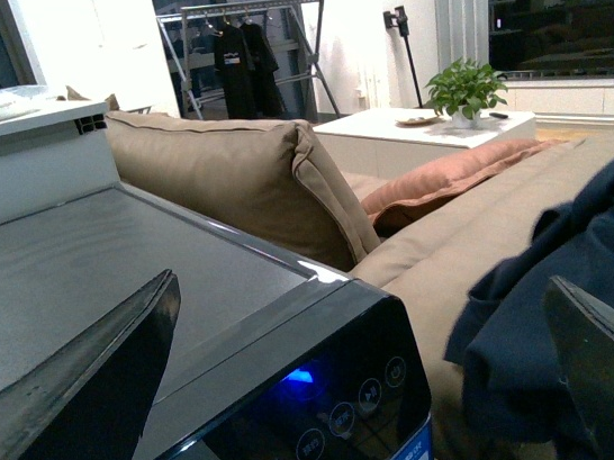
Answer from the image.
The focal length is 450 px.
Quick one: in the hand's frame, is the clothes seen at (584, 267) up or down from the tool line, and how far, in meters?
In the gripper's frame, the vertical correction needed to align with the clothes seen at (584, 267) is 0.084 m down.
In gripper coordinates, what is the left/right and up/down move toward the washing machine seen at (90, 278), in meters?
Move 0.195 m to the left and 0.172 m down.
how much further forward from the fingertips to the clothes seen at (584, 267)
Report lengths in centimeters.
About 11.4 cm, forward only.
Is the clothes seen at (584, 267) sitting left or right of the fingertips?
Easy: right.
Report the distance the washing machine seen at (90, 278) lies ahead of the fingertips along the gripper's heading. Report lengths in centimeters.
21.2 cm along the approach axis.
